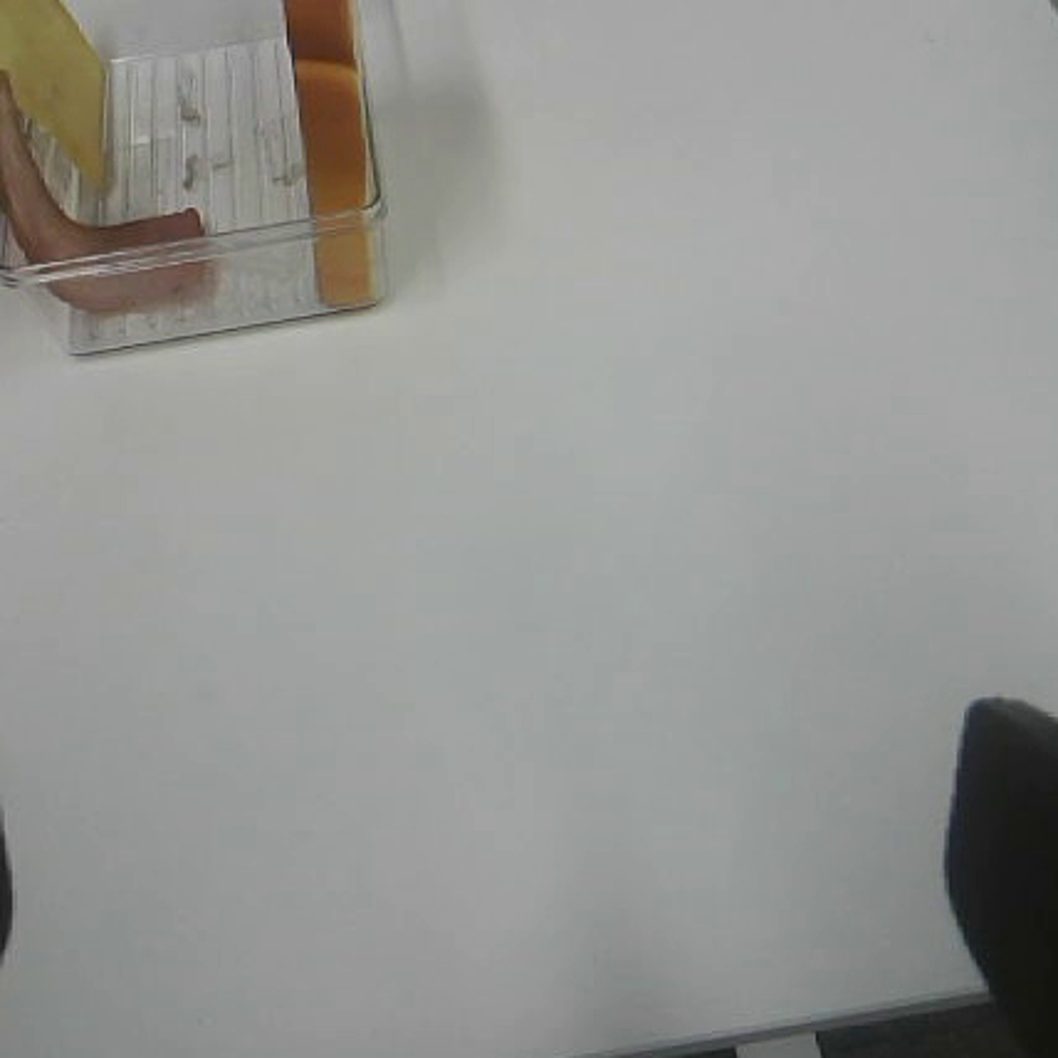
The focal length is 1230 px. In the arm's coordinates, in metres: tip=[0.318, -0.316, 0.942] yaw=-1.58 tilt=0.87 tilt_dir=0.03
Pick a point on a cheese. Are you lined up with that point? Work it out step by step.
Cheese: at (13, 25)
Going straight down, the gripper lands at: (473, 1032)
Error right in the picture: about -0.165 m
Error up in the picture: about 0.347 m
Picture right, in the arm's axes = (cos(yaw), sin(yaw)) = (cos(-1.58), sin(-1.58)) = (-0.009, -1.000)
Picture up, in the arm's axes = (-sin(yaw), cos(yaw)) = (1.000, -0.009)
Move = error right * picture right + error up * picture up = -0.165 * (-0.009, -1.000) + 0.347 * (1.000, -0.009) = (0.348, 0.162) m
Goal = tip + move = (0.318, -0.316) + (0.348, 0.162) = (0.666, -0.154) m
Length of the move = sqrt(0.348^2 + 0.162^2) = 0.384 m
Lined up (within 0.02 m)? 0.384 >= 0.02, so no
